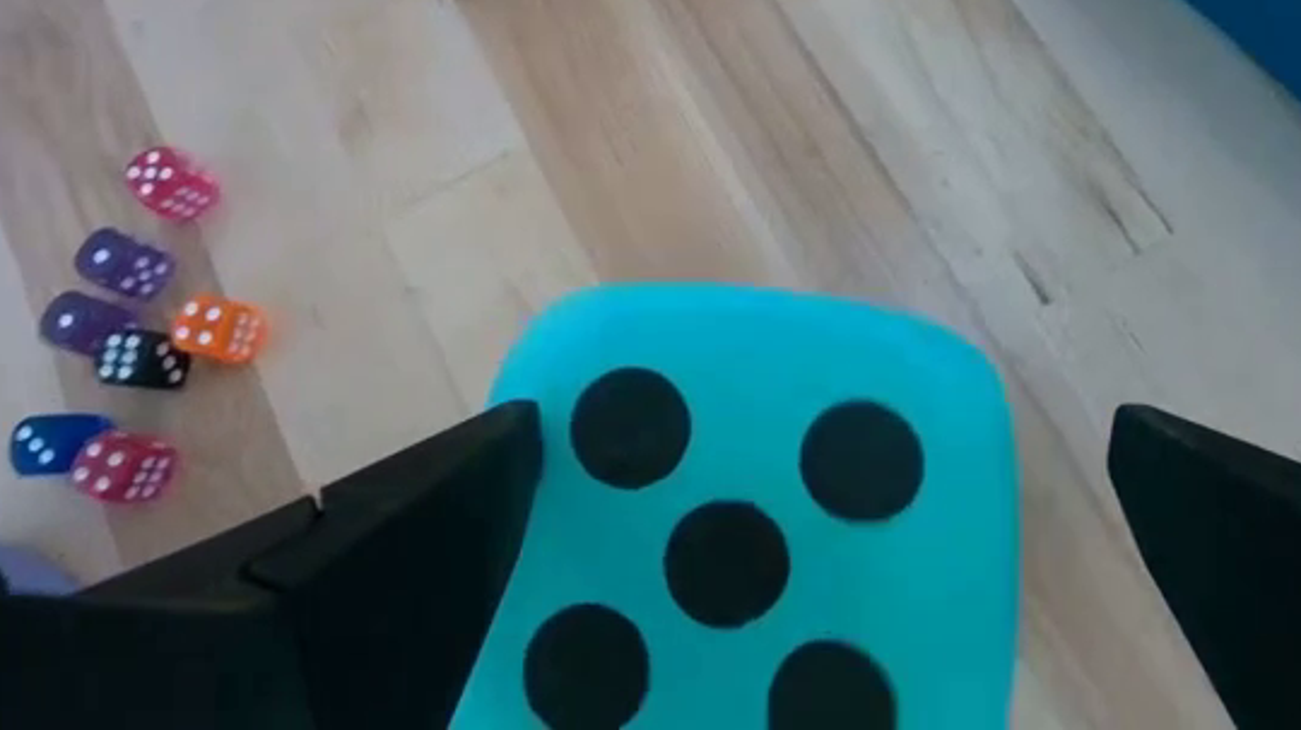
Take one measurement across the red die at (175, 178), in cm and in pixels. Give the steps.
Actual span ≈ 1.5 cm
Edges: (149, 206), (193, 161)
Apparent span = √((193 - 149)² + (206 - 161)²) = 63 px
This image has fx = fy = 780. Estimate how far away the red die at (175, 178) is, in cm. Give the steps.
Distance = focal length · actual span / apparent span = 780 · 1.5 / 63 = 18.6 cm
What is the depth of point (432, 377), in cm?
19.4
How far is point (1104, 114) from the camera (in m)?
0.200
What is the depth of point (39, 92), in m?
0.216
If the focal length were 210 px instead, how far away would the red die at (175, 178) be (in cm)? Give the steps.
Distance = focal length · actual span / apparent span = 210 · 1.5 / 63 = 5.0 cm
